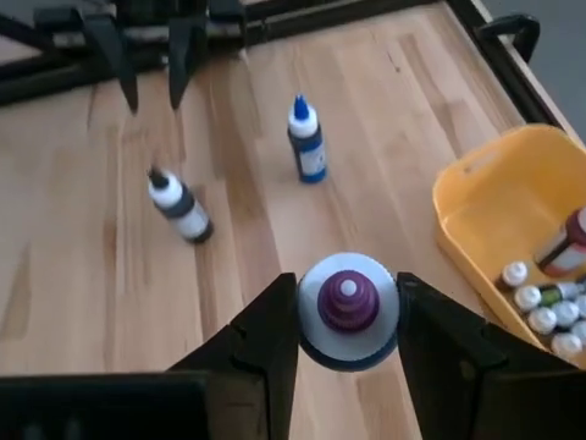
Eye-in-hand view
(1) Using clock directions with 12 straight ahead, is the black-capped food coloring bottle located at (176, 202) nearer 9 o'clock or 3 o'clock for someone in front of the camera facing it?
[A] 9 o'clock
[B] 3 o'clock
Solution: B
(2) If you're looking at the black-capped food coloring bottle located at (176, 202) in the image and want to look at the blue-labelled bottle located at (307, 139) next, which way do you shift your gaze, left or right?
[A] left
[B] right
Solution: B
